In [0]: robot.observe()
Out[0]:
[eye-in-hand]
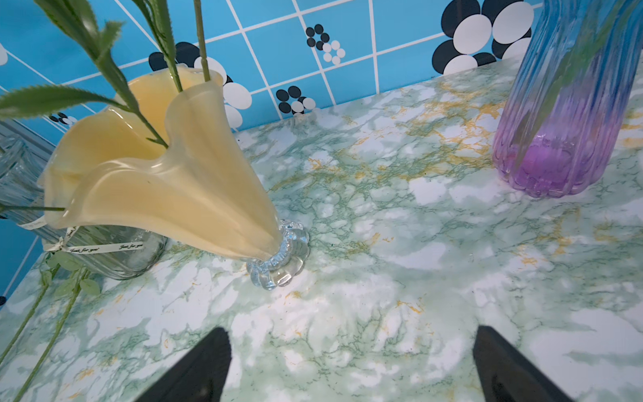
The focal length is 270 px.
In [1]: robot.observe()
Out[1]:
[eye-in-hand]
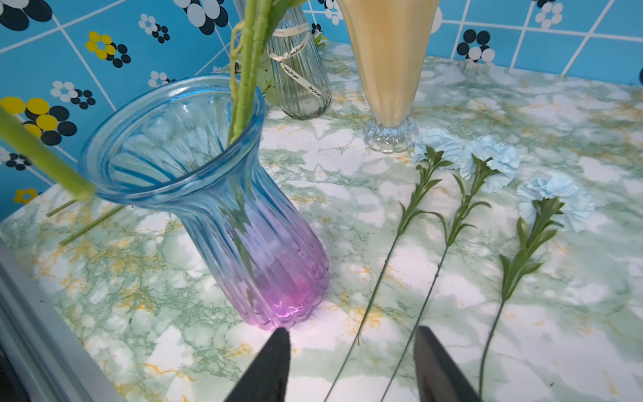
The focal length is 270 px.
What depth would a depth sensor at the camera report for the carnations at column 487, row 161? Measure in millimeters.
323

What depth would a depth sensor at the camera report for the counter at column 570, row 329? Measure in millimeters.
247

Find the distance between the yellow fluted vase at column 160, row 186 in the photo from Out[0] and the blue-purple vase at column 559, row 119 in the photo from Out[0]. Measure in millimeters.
335

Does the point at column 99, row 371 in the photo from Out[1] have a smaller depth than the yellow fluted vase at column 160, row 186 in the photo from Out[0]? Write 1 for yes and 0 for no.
0

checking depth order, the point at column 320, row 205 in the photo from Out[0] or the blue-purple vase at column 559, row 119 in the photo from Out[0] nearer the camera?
blue-purple vase at column 559, row 119 in the photo from Out[0]

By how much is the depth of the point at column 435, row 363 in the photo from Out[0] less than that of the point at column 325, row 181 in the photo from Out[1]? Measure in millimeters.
168

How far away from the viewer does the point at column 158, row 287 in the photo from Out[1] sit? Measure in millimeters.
357

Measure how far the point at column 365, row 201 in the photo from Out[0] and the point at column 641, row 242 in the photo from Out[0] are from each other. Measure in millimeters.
280

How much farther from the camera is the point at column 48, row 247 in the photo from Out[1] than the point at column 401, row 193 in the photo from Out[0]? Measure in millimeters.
71

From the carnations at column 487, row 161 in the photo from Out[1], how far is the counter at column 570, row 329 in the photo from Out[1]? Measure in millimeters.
183

